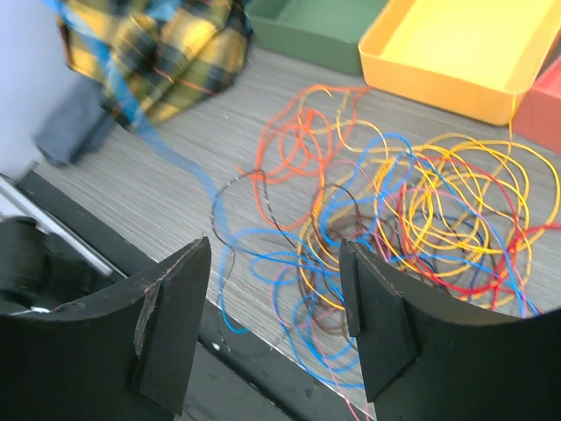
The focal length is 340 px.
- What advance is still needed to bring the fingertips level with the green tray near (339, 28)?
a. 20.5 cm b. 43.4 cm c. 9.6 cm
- b
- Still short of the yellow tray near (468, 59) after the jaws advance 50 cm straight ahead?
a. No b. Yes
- a
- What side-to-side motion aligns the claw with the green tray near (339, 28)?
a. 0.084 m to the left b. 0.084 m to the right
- b
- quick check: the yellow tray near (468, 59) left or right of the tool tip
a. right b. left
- a
